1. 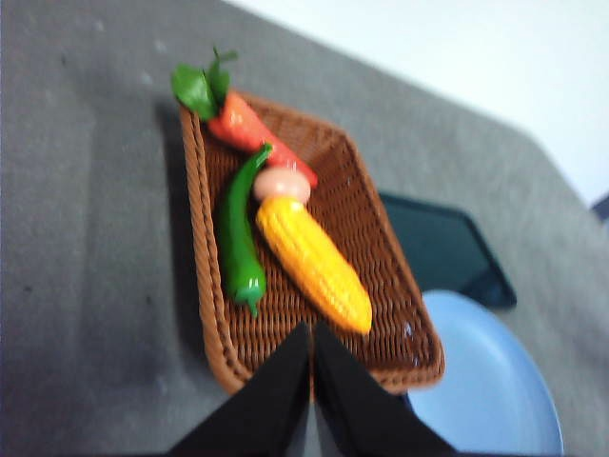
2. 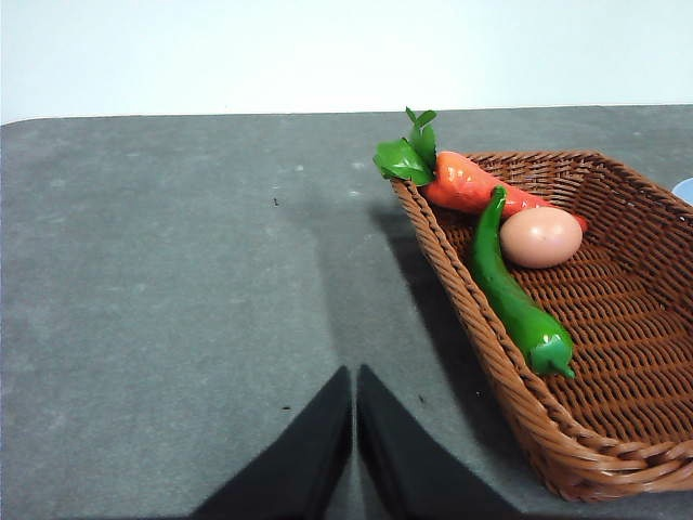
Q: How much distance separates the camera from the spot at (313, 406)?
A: 98 millimetres
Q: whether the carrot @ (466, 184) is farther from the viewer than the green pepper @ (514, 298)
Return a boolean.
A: True
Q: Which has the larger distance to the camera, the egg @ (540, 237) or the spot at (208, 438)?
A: The egg @ (540, 237)
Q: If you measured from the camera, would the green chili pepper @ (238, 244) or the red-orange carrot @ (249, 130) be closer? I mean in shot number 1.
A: The green chili pepper
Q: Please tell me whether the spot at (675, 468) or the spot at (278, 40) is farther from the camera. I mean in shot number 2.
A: The spot at (278, 40)
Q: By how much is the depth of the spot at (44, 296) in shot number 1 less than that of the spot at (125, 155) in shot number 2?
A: 292 millimetres
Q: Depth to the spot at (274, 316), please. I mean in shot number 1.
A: 356 millimetres
